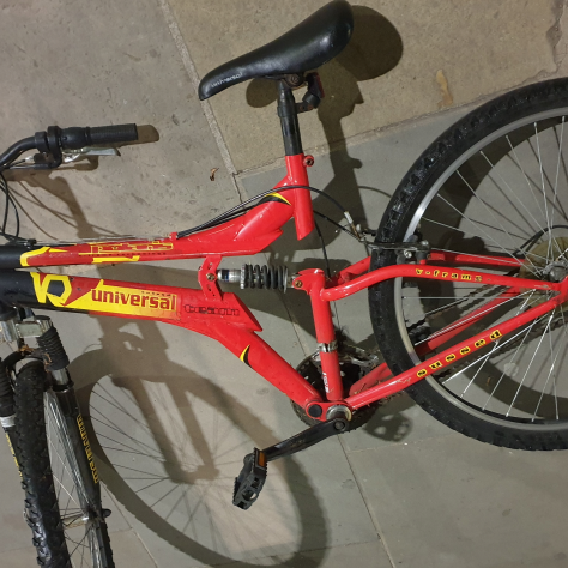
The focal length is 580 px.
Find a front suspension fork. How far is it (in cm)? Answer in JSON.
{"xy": [59, 388], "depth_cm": 104.7}
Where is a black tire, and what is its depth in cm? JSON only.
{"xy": [538, 106], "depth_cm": 85.4}
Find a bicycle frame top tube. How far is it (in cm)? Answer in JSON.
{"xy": [175, 247], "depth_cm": 89.9}
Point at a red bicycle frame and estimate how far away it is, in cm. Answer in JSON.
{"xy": [236, 318], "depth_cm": 93.6}
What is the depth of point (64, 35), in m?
0.970
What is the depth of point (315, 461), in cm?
122.6
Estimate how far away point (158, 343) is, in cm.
115.9
